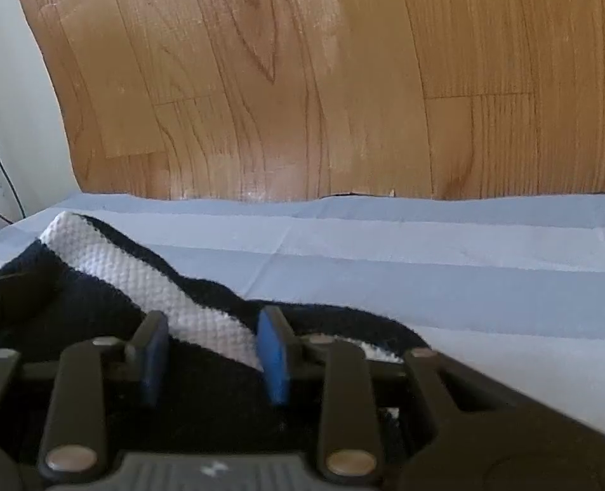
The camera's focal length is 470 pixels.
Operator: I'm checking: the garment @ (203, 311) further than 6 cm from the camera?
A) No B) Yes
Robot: B)
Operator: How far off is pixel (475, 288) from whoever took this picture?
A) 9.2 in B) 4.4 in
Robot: A)
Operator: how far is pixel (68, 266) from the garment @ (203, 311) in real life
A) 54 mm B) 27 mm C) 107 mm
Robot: A)
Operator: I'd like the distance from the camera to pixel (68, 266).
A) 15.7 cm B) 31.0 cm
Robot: A)
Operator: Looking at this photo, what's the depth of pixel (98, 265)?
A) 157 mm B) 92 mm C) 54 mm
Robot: A)
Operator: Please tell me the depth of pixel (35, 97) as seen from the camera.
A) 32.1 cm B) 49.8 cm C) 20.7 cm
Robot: B)
